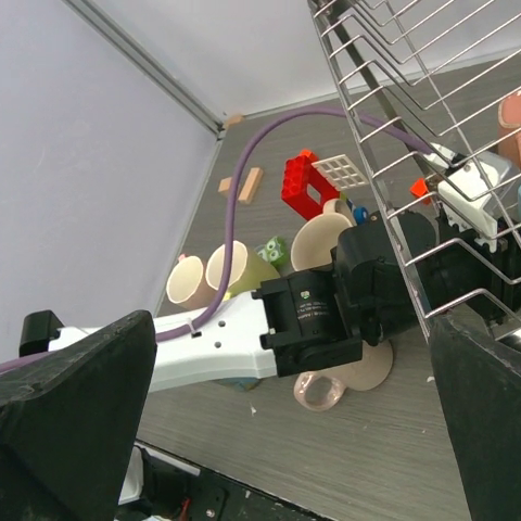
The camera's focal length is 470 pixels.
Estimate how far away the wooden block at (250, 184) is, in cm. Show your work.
Actual span: about 8.0 cm
Edges: (243, 203), (258, 167)
Apparent span = sqrt((258 - 243)^2 + (203 - 167)^2) = 39 px
Distance from the camera = focal length * actual span / apparent span = 470 * 8.0 / 39 = 96.4 cm
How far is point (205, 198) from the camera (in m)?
1.030
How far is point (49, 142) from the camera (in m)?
0.868
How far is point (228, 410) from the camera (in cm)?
74.6
